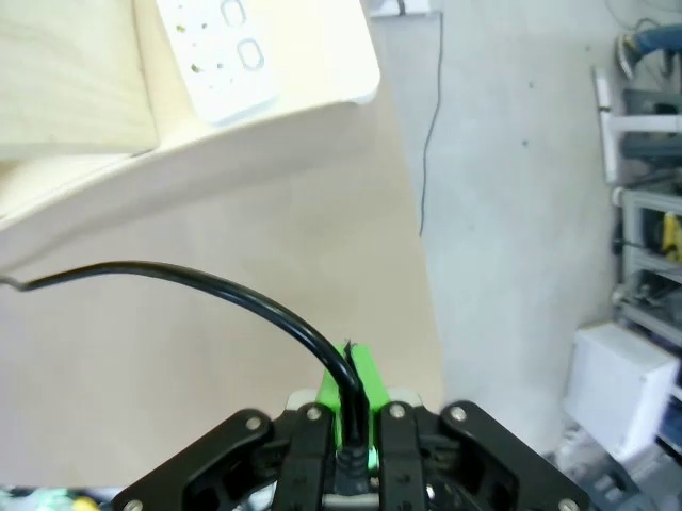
Looking at this photo, is the point at <305, 186> farther from the camera than the grey floor at <510, 213>? True or false? Answer: False.
Next, the distance between the point at <305, 186> and the grey floor at <510, 213>. In m, please. Answer: 1.25 m.
What is the distance between the camera and the point at <672, 273>, in m? Answer: 1.18 m.
Between the point at <615, 443> and the point at <589, 385>, which is further from where the shot was taken? Answer: The point at <589, 385>.
Compared with the point at <155, 405>, is the point at <92, 111> closer to the camera? True or false? Answer: True.
Judging from the image, how far is the point at <155, 405> from the point at <92, 111>, in m? Answer: 0.38 m.
